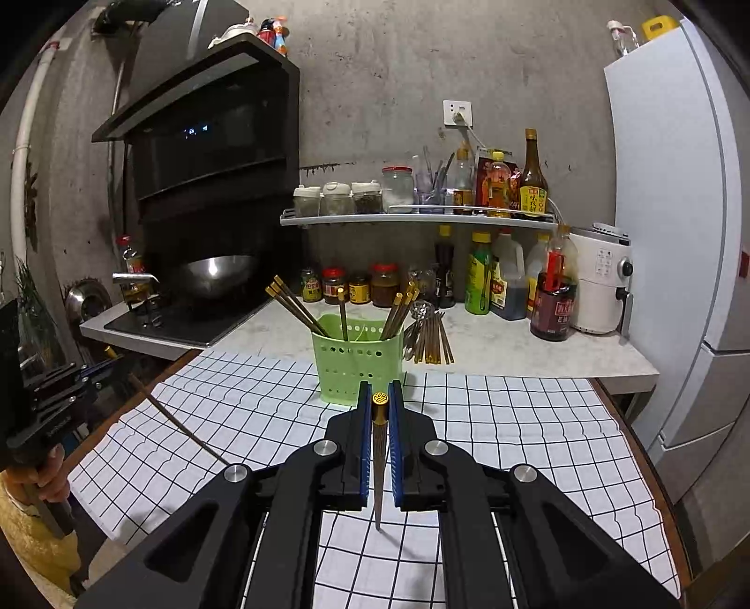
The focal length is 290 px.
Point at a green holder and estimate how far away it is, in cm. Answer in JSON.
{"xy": [355, 360], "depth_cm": 44.3}
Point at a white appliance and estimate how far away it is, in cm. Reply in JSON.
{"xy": [605, 267], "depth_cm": 58.6}
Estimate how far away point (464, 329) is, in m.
0.75
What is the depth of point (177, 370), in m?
0.56
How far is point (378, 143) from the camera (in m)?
0.78
